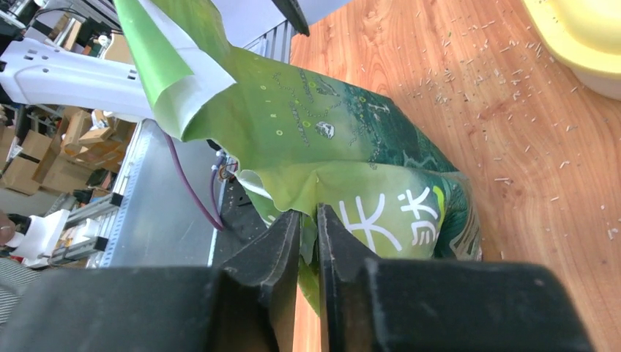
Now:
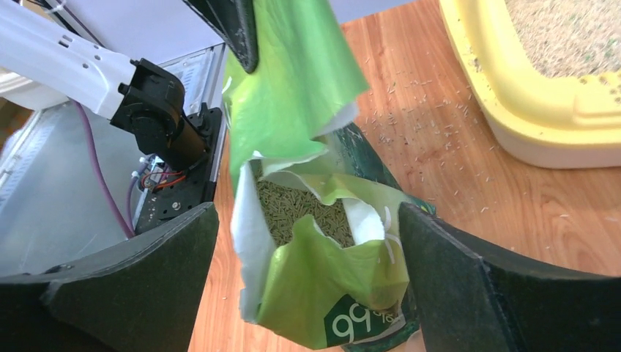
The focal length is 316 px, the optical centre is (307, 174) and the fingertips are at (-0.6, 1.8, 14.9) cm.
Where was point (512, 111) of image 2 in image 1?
[587, 44]
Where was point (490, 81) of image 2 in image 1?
[557, 12]
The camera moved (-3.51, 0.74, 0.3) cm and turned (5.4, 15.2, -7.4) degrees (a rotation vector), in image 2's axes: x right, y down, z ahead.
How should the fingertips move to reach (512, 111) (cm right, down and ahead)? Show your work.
Same point in image 1: (587, 44)
Lens distortion: small
With the camera's turn undone = (587, 44) rotated by (-5.4, -15.2, 7.4) degrees = (468, 121)
Disparity in x = 468 - 512 = -44 px
Pixels from centre = 468 - 307 = 161 px
Depth = (focal length * move right - pixels from centre * move ahead) / disparity = (316 * (-3.51) - 161 * 0.3) / (-44) = (-1109.16 - 48.3) / (-44) = -1157.46 / (-44) = 26.3 cm
Right of the camera ≈ 17.3 cm
Down from the camera ≈ -5.3 cm
From the fingertips = (right, down, depth) - fingertips = (17.3, -5.3, 26.3) - (-0.6, 1.8, 14.9) = (17.9, -7.1, 11.4) cm
Would closing now pinch that exact spot? no
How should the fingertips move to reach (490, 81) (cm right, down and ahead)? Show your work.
Same point in image 1: (557, 12)
Lens distortion: small
With the camera's turn undone = (557, 12) rotated by (-5.4, -15.2, 7.4) degrees = (449, 91)
Disparity in x = 449 - 490 = -41 px
Pixels from centre = 449 - 307 = 142 px
Depth = (focal length * move right - pixels from centre * move ahead) / disparity = (316 * (-3.51) - 142 * 0.3) / (-41) = (-1109.16 - 42.6) / (-41) = -1151.76 / (-41) = 28.1 cm
Right of the camera ≈ 16.5 cm
Down from the camera ≈ -8.3 cm
From the fingertips = (right, down, depth) - fingertips = (16.5, -8.3, 28.1) - (-0.6, 1.8, 14.9) = (17.1, -10.1, 13.2) cm
Would closing now pinch that exact spot? no
